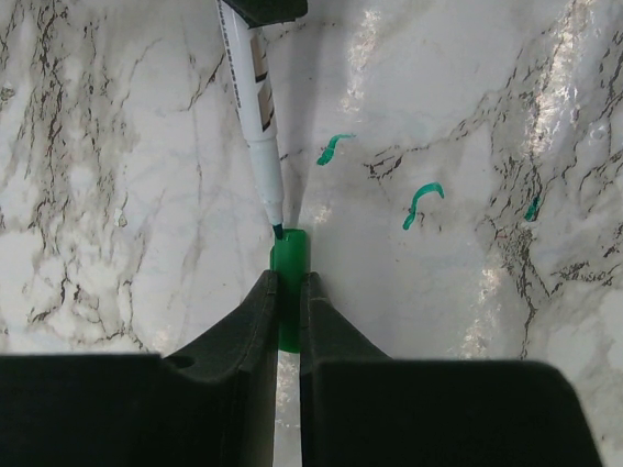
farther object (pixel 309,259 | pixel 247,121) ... Pixel 309,259.
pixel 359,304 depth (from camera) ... 153 millimetres.
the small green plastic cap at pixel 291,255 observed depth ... 144 millimetres.
